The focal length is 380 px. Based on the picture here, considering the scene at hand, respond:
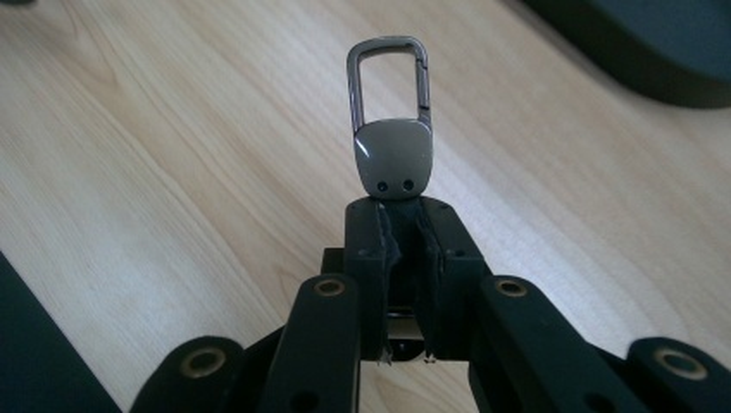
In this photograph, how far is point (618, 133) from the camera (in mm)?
202

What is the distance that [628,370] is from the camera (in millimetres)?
59

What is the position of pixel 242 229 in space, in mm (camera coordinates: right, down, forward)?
(-63, 12, 193)

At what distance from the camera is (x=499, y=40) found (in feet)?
0.696

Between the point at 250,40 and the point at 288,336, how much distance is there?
0.198 metres

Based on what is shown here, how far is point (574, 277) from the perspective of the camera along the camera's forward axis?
18.9 centimetres

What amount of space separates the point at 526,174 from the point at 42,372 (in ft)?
0.860

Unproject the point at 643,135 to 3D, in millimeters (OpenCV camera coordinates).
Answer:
(152, -39, 202)

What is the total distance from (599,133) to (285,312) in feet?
0.628

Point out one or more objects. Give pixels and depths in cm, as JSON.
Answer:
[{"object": "grey metal carabiner clip", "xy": [392, 129], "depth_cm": 9.8}]

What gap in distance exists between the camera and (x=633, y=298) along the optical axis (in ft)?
0.616

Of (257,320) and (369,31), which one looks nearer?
(257,320)

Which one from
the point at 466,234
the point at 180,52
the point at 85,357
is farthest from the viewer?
the point at 180,52

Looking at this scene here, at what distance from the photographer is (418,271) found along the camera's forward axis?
9.3 centimetres

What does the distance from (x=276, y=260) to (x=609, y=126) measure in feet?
0.632

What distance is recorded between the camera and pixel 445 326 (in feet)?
0.265

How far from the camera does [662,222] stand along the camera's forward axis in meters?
0.194
